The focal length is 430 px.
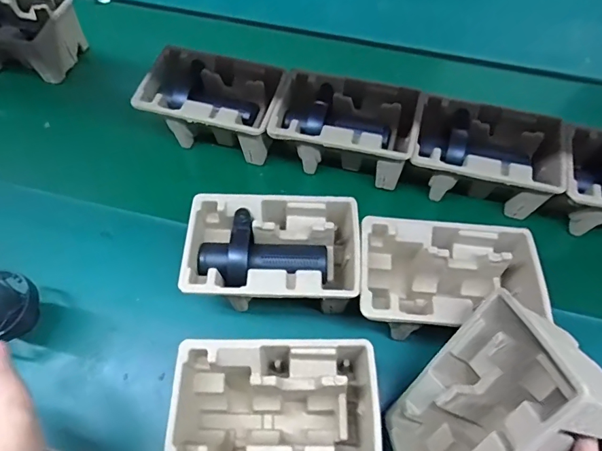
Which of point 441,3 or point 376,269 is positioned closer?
point 376,269

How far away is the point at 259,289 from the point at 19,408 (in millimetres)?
263

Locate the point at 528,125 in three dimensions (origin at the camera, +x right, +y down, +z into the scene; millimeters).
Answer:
(352, -155, 663)

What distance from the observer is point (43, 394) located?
0.576 meters

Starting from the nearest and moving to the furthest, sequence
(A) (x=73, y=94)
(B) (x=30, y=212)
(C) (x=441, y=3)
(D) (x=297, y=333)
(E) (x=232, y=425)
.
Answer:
1. (E) (x=232, y=425)
2. (D) (x=297, y=333)
3. (B) (x=30, y=212)
4. (A) (x=73, y=94)
5. (C) (x=441, y=3)

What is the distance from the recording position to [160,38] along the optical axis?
1.028 meters

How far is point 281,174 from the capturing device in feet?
2.464

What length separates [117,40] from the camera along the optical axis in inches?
39.28

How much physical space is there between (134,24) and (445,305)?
927 millimetres

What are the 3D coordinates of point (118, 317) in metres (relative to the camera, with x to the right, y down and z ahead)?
(-0.272, 0.137, 0.640)

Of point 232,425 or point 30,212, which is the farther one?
point 30,212

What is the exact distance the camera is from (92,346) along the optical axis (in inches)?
24.28

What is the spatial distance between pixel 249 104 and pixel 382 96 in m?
0.220

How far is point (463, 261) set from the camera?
1.930 ft

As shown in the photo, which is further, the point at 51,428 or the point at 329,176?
the point at 329,176

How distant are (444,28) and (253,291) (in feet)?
2.801

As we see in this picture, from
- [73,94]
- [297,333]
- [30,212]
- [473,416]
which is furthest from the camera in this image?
[73,94]

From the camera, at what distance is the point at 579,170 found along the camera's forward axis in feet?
2.161

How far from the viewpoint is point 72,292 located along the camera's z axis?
660 millimetres

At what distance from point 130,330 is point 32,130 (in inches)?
17.75

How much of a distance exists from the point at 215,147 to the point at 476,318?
52.4 centimetres

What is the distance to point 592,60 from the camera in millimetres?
861

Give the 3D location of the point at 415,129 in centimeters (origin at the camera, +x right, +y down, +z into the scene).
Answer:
(17.1, -14.3, 64.1)
